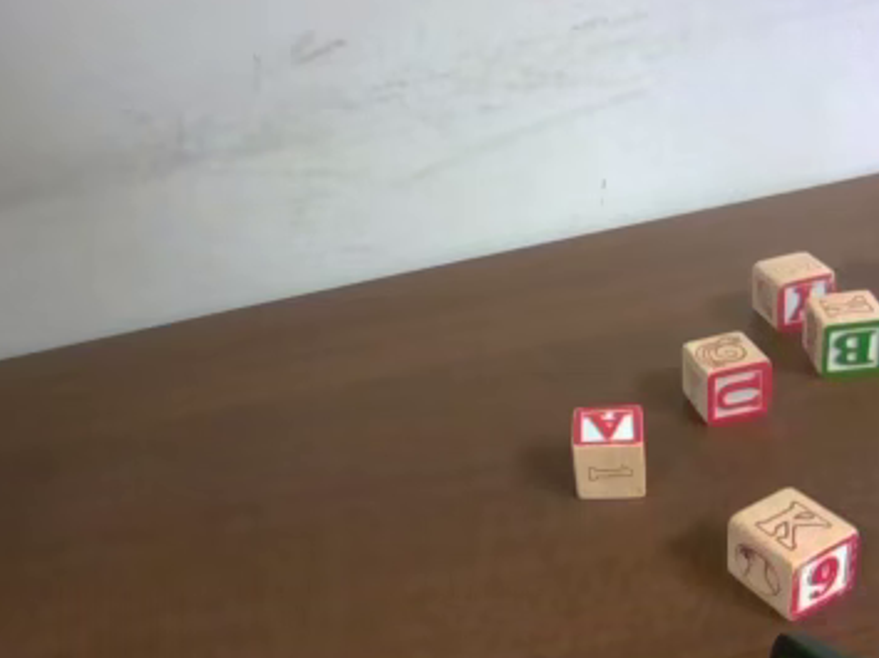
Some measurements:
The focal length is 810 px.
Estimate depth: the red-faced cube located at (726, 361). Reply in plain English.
It's about 14.9 inches away.
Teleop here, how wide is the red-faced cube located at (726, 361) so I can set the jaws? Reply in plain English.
That'd be about 1.5 inches.
